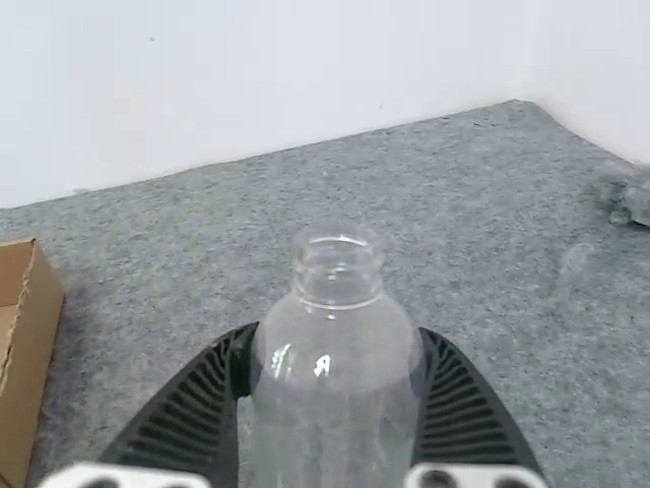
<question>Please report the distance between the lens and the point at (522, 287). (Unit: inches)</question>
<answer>13.4 in</answer>
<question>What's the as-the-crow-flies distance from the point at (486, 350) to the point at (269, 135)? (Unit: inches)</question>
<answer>13.0 in</answer>
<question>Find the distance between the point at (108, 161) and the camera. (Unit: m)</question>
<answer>0.455 m</answer>
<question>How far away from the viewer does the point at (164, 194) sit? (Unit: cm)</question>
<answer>45.4 cm</answer>
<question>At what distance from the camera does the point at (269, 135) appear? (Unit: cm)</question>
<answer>50.6 cm</answer>
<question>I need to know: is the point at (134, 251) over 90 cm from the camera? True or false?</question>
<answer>false</answer>
